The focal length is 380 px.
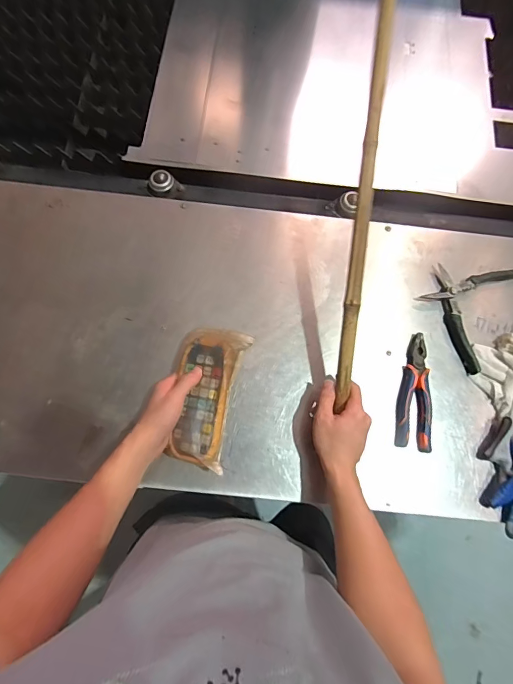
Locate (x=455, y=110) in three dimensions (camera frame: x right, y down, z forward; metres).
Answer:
(0.413, -0.483, 0.784)

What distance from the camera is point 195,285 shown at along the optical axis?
674mm

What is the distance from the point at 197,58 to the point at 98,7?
0.261 metres

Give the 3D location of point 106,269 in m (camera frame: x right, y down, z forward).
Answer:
(-0.264, -0.129, 0.661)

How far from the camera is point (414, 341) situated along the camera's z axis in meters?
0.663

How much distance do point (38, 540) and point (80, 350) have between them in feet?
0.969

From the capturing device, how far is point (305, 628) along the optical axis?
33.4cm

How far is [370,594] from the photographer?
1.432 ft

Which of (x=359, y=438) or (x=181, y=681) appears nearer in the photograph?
(x=181, y=681)

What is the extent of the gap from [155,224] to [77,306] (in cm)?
20.1

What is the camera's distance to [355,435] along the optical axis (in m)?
0.558

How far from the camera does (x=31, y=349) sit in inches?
24.90

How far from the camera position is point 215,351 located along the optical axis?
0.564 m

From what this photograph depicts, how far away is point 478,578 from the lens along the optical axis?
132.0cm

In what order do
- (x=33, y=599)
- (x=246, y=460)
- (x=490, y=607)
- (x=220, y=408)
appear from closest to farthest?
1. (x=33, y=599)
2. (x=220, y=408)
3. (x=246, y=460)
4. (x=490, y=607)

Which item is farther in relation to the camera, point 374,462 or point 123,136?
point 123,136

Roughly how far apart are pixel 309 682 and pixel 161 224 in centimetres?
64.6

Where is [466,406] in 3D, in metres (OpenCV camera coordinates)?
(0.354, 0.108, 0.652)

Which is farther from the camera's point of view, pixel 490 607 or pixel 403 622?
pixel 490 607

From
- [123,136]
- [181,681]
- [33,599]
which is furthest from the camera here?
[123,136]

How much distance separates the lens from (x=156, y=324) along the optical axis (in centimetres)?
65.4

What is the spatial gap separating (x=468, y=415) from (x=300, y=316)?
0.326 m

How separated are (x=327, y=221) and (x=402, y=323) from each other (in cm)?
23.5
